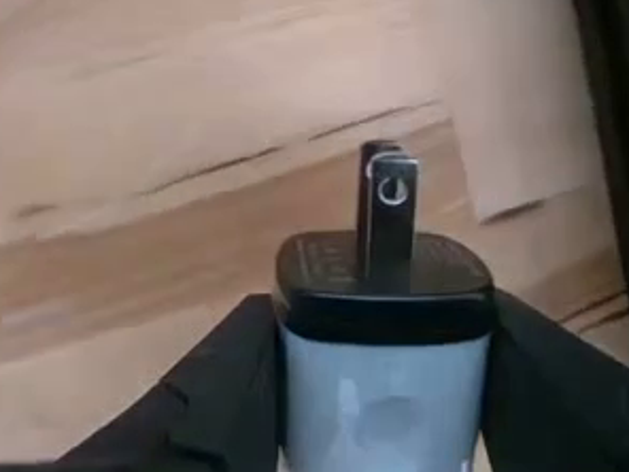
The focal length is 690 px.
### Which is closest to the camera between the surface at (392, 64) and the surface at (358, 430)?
surface at (358, 430)

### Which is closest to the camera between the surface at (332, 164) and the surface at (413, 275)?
surface at (413, 275)

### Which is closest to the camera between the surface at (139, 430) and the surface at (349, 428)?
surface at (139, 430)

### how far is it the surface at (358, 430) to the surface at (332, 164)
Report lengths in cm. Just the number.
4.7

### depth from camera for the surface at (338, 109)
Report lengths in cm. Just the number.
11.6

